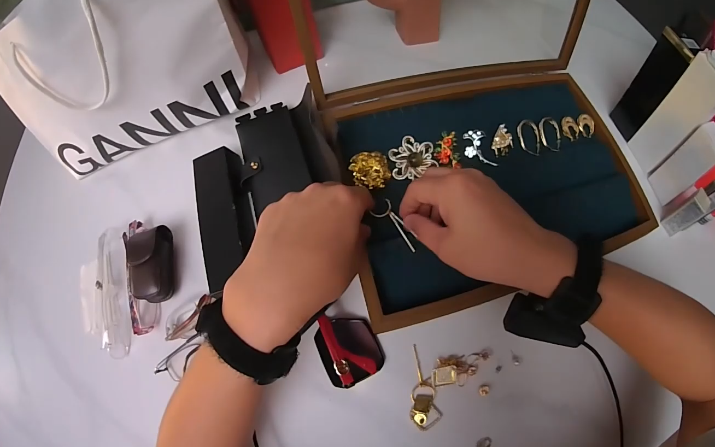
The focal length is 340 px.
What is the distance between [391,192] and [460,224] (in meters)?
0.114

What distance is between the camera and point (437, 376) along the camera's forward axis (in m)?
0.279

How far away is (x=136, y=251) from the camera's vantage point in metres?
0.312

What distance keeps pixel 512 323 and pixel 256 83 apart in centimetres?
44.9

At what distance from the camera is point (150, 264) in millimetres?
304

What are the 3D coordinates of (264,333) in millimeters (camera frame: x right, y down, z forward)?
(-53, 62, 179)

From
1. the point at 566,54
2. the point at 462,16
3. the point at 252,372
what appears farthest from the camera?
the point at 462,16

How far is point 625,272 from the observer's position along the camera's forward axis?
18.3 centimetres

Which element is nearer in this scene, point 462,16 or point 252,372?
point 252,372

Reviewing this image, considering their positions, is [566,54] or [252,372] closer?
[252,372]

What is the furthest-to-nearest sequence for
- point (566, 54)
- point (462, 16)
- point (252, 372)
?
point (462, 16) → point (566, 54) → point (252, 372)

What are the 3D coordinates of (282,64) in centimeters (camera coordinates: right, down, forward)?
(-11.1, -23.3, 44.6)

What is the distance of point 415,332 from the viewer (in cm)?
30.1

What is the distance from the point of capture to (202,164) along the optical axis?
0.362 meters

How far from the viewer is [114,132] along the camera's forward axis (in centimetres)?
34.7

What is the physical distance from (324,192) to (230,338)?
0.377 ft

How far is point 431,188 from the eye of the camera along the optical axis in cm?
25.4

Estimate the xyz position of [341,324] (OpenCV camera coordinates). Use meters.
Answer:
(-0.015, 0.095, 0.306)

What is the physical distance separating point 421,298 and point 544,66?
355mm

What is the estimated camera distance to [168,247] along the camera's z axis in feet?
1.092

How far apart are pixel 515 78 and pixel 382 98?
0.181 metres

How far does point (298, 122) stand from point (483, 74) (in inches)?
9.35

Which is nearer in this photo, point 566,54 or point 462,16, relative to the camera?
point 566,54
